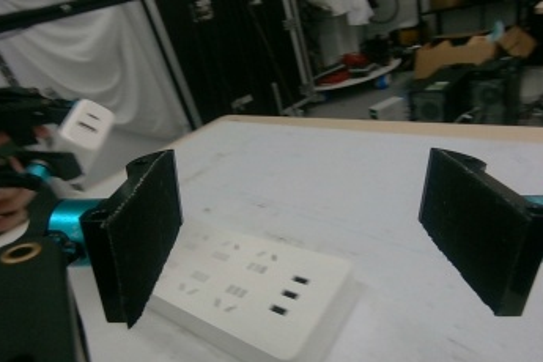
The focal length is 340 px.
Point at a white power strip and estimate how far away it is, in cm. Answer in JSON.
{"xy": [254, 291], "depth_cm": 24.5}
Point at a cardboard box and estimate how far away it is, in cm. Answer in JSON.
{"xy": [450, 51], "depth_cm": 213.5}
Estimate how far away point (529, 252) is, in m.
0.070
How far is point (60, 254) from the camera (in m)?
0.064
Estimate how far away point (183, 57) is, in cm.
180.1
